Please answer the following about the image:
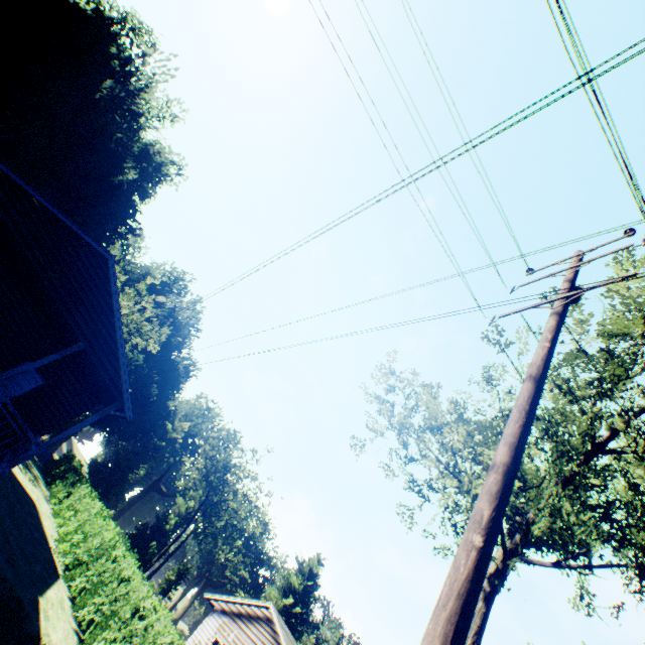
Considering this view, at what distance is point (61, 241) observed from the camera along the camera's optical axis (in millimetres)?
11633

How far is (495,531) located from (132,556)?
18563 mm

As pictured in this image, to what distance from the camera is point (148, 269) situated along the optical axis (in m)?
71.6

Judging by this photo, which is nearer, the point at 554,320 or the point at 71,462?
the point at 554,320

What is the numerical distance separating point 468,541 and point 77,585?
19.2 m

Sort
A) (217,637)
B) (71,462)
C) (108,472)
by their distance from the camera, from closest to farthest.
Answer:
(217,637)
(71,462)
(108,472)

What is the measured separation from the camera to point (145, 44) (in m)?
45.1

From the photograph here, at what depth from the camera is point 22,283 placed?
14.5m

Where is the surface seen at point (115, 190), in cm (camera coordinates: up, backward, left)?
(1950, -4781, 3070)

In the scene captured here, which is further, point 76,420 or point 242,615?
point 76,420

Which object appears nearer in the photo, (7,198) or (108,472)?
(7,198)

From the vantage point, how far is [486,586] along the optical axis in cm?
989

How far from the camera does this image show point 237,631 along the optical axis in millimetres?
21375

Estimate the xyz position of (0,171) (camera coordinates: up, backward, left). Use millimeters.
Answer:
(5066, -10844, 10827)

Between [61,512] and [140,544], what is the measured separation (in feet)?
180

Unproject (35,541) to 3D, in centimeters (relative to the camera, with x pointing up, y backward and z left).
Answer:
(-949, -1397, 1242)

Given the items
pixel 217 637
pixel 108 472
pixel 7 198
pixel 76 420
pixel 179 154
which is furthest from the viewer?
pixel 108 472

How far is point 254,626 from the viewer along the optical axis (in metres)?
21.2

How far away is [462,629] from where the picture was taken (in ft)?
6.63

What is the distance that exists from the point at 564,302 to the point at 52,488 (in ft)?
127

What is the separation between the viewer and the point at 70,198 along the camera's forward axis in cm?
4231

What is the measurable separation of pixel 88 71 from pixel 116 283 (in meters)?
40.6

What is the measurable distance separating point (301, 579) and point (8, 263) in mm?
65842
